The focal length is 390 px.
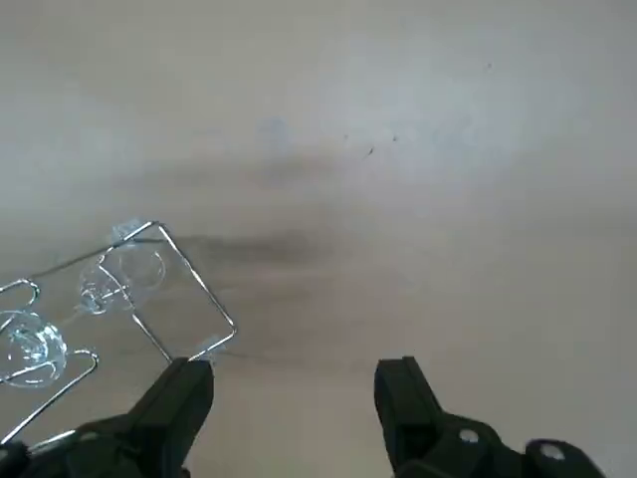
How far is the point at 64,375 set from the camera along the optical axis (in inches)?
23.05

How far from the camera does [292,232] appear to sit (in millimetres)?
523

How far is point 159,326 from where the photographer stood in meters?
0.562

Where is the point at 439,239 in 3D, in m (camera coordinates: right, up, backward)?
(0.159, 0.005, -0.520)

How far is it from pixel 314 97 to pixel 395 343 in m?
0.358

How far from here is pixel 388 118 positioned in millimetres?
484

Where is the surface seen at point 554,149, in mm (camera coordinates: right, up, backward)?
(297, 119, -487)

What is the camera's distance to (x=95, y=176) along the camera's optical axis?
0.510m

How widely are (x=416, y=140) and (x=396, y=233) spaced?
123 mm

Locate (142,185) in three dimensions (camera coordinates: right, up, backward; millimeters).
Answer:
(-239, 77, -512)

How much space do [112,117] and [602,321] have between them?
0.724m

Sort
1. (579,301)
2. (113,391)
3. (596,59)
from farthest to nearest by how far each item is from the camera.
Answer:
(113,391) → (579,301) → (596,59)

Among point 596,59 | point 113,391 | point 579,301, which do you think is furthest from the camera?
point 113,391

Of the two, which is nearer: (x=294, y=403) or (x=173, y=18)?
(x=173, y=18)

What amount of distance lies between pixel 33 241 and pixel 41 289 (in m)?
0.071

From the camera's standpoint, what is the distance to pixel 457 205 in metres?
0.508

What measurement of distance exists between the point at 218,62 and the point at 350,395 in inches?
19.67

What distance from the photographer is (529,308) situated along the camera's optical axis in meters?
0.542

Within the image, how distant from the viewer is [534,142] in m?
0.486

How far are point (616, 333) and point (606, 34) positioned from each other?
1.304ft

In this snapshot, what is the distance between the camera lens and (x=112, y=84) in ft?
1.579

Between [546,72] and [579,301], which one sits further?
[579,301]

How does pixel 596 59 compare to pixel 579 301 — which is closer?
pixel 596 59
